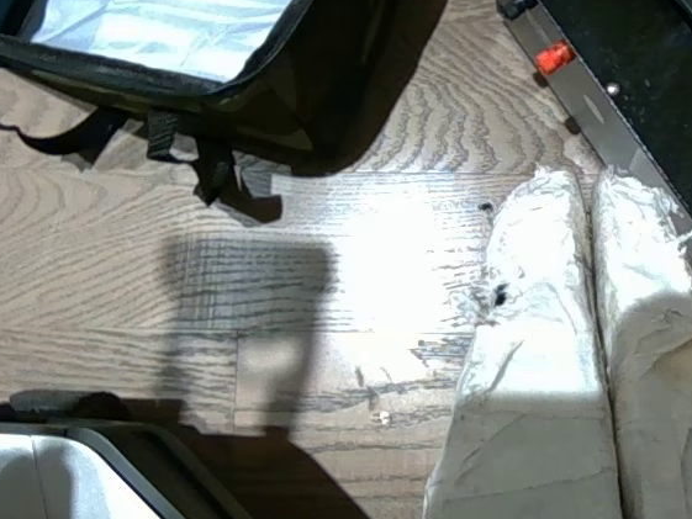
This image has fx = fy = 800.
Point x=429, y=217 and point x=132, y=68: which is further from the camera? point x=429, y=217
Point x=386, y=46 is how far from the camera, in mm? 691
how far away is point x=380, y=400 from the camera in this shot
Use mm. 657
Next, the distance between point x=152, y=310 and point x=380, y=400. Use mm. 205
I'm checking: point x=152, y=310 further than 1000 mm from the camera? Nope
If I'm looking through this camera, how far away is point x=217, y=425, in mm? 684
